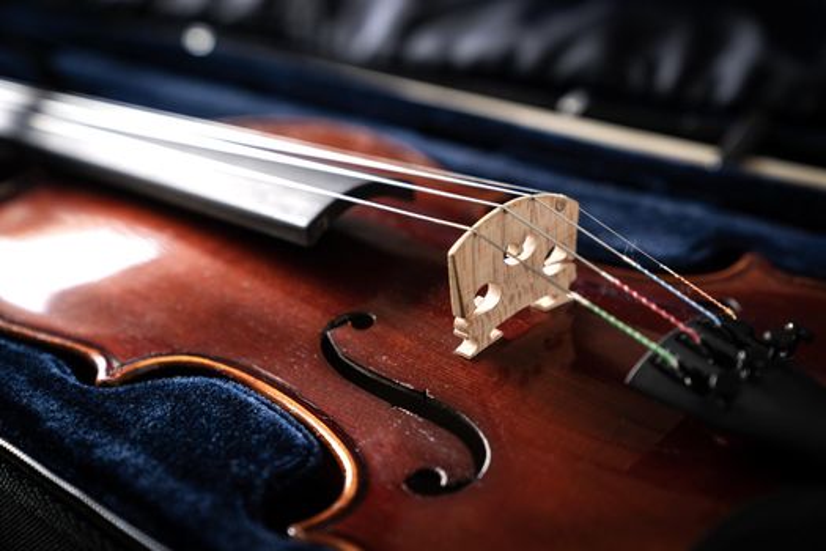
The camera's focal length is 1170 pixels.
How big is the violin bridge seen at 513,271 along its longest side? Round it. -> 4 cm
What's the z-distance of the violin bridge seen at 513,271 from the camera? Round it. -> 27 cm
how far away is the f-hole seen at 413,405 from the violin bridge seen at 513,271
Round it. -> 4 cm
